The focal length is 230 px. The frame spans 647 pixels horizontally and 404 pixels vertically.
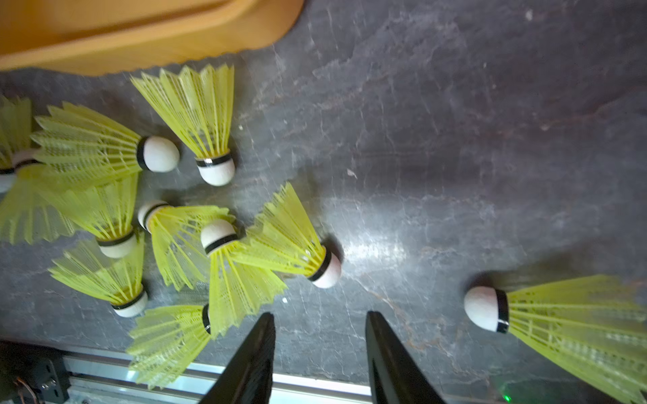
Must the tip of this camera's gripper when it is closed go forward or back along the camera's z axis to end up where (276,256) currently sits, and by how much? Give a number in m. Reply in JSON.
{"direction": "forward", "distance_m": 0.058}

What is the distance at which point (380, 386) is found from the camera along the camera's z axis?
78mm

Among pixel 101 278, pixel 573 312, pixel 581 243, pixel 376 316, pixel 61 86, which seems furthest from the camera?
pixel 61 86

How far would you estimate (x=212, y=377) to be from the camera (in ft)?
0.82

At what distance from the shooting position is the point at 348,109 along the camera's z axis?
168mm

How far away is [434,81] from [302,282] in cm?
18.0

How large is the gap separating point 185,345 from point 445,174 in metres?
0.25

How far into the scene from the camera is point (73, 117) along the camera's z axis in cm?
16.6

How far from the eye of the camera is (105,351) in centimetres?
27.5

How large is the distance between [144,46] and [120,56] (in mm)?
36

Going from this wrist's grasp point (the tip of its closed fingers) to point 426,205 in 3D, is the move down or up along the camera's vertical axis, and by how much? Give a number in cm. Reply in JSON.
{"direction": "up", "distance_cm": 4.5}

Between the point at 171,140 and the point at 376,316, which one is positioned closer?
the point at 376,316

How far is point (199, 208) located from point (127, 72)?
13.0cm

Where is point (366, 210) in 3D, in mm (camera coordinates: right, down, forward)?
(38, 10, 180)

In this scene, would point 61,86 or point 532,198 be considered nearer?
point 532,198

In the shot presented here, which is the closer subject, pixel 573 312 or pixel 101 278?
pixel 573 312

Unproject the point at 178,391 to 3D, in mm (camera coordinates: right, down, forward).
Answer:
(-164, 212, 265)

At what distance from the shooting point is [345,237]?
18.8cm

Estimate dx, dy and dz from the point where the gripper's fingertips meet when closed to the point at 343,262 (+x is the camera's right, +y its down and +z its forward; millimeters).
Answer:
(20, 1, 98)

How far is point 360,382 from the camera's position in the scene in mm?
213

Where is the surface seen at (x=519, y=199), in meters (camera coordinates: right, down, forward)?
(0.140, 0.001, 0.158)

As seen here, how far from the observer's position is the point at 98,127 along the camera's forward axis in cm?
17.2

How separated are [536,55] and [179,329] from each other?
0.33 meters

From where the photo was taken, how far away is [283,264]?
156mm

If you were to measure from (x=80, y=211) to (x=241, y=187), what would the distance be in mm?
122

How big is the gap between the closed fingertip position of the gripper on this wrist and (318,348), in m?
0.14

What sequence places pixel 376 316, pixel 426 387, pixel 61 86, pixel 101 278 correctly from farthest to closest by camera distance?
pixel 61 86 > pixel 101 278 > pixel 376 316 > pixel 426 387
